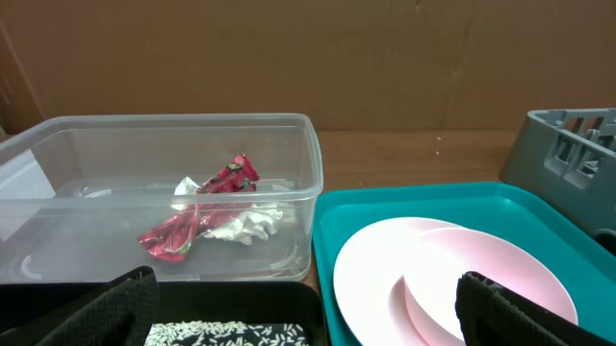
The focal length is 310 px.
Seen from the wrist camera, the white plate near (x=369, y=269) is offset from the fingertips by 2.3 inches right.
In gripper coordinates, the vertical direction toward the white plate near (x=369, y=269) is down.
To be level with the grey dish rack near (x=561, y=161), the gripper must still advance 11.1 inches.
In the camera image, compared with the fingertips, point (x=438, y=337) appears lower.
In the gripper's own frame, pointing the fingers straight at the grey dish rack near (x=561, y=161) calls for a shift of 12.4 inches right and 3.3 inches down.
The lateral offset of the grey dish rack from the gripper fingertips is 12.4 inches right.
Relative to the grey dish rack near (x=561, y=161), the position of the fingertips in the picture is lower.
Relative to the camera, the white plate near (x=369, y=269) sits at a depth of 11.6 inches.
